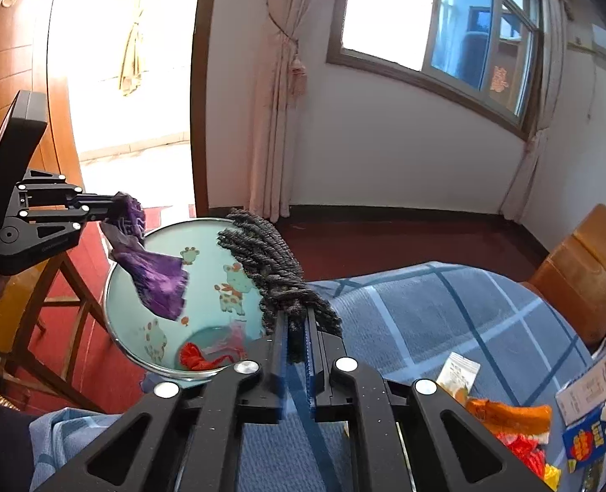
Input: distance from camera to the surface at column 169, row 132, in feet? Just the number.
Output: 7.4
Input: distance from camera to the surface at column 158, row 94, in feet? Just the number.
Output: 6.4
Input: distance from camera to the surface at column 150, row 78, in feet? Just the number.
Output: 5.9
